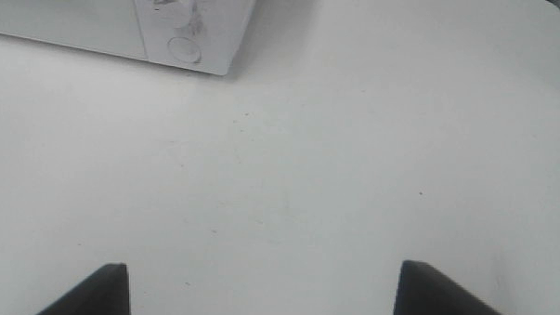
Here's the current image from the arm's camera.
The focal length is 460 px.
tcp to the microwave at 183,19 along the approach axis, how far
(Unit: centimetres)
Estimated 36.0 centimetres.

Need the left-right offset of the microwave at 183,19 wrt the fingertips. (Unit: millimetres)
Best guess: 67 millimetres left.

